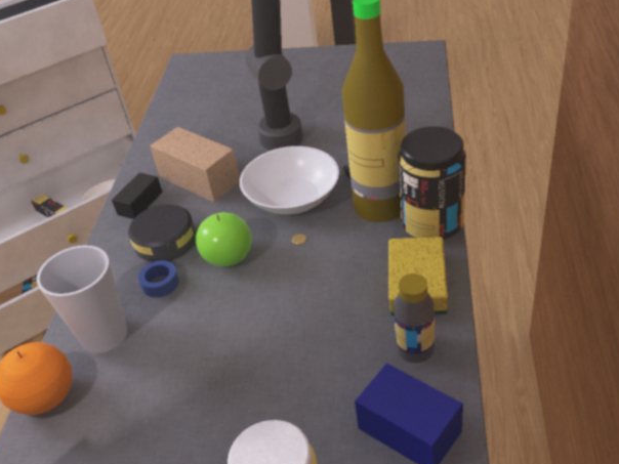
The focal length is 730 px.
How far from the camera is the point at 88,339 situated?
853 mm

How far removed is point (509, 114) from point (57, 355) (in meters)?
2.182

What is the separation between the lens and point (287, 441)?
624 mm

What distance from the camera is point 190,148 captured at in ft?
3.492

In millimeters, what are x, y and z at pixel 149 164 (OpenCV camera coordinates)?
(-248, -105, 1150)

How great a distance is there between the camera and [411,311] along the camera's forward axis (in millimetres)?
753

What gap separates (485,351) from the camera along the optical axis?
1.872m

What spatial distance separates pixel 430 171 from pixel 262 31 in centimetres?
32.8

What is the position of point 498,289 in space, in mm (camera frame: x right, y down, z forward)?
(533, 162, 2026)

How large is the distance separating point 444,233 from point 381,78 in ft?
0.710

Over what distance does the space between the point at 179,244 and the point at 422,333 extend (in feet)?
1.188

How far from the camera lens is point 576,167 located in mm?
1280

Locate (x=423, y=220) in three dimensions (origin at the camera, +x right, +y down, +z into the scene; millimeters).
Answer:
(145, -14, 918)

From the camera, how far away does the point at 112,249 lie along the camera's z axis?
1010mm

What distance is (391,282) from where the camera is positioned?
857mm

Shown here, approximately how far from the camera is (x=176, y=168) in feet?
3.511
